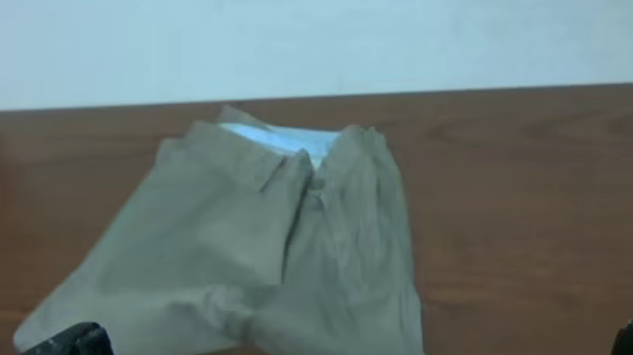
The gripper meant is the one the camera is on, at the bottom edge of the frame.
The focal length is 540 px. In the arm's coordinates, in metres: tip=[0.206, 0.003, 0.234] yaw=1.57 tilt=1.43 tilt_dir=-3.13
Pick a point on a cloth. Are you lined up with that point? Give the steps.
Cloth: pixel (252, 250)
Where the gripper would land if it went straight down: below the image
Offset right in the image ≈ -0.096 m
Offset up in the image ≈ 0.248 m
Image right, in the arm's axes = (cos(yaw), sin(yaw)) = (cos(1.57), sin(1.57)) = (0.001, 1.000)
Image up, in the arm's axes = (-sin(yaw), cos(yaw)) = (-1.000, 0.001)
Move = offset right × image right + offset up × image up = -0.096 × (0.001, 1.000) + 0.248 × (-1.000, 0.001) = (-0.248, -0.096) m
Goal = tip + move = (0.206, 0.003) + (-0.248, -0.096) = (-0.042, -0.093) m
Distance to move = √((-0.248)² + (-0.096)²) = 0.266 m
Lined up (within 0.02 m)? 0.266 ≥ 0.02, so no
